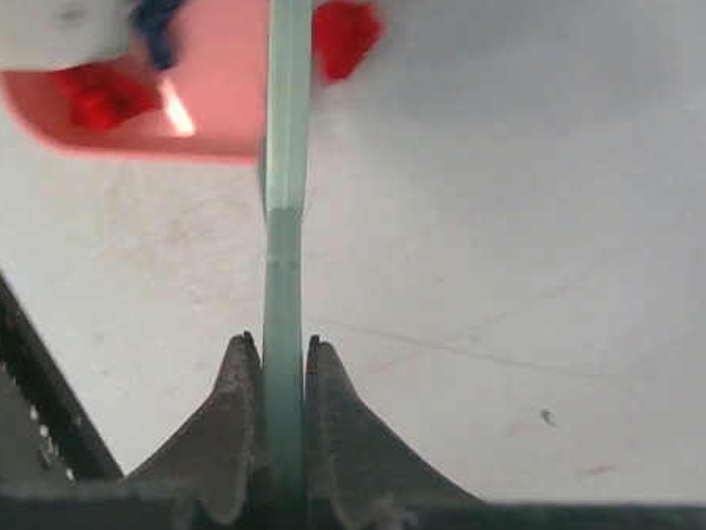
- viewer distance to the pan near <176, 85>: 0.33m
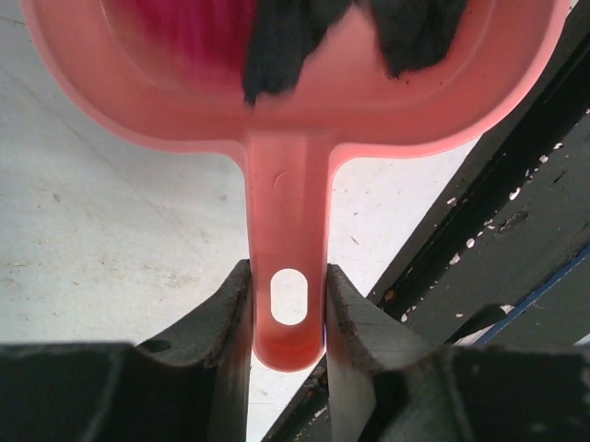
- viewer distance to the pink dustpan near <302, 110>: 0.12m
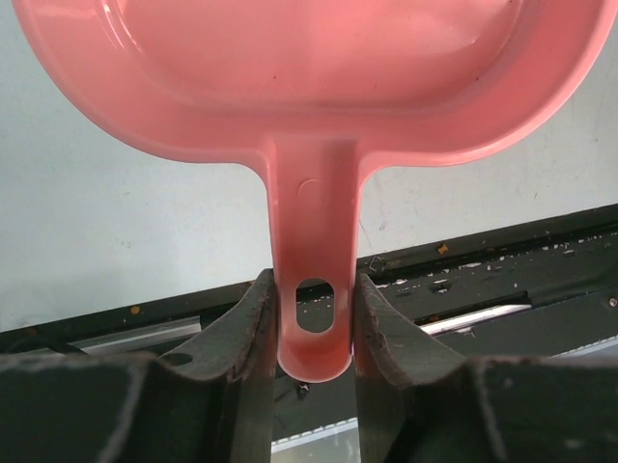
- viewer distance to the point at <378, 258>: 0.37m
